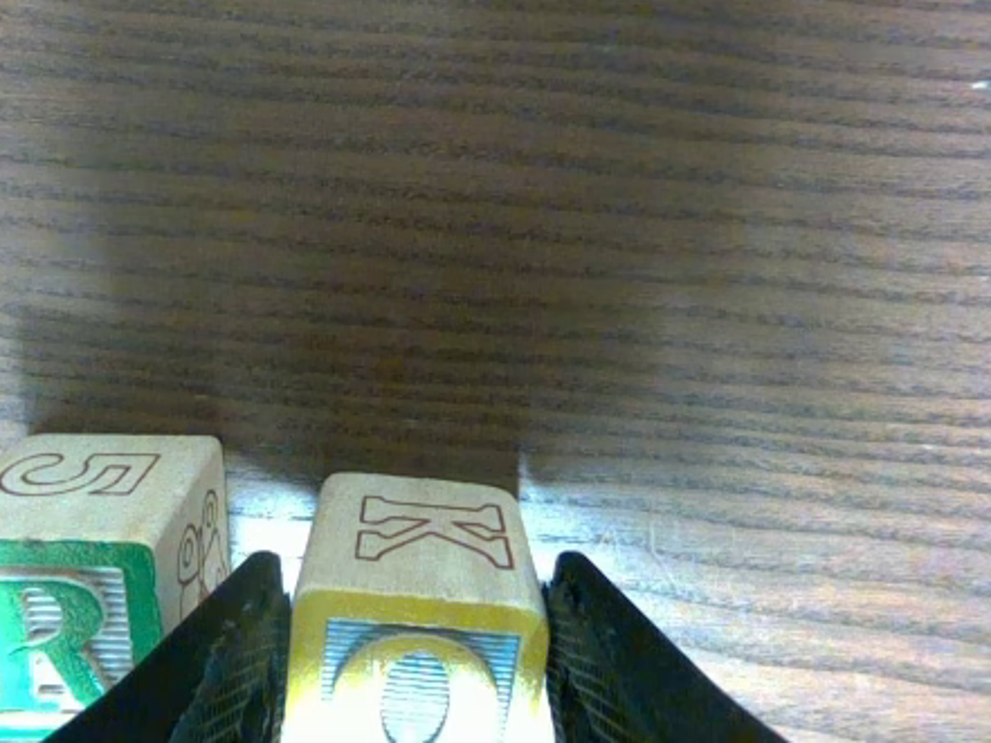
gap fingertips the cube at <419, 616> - 1.7cm
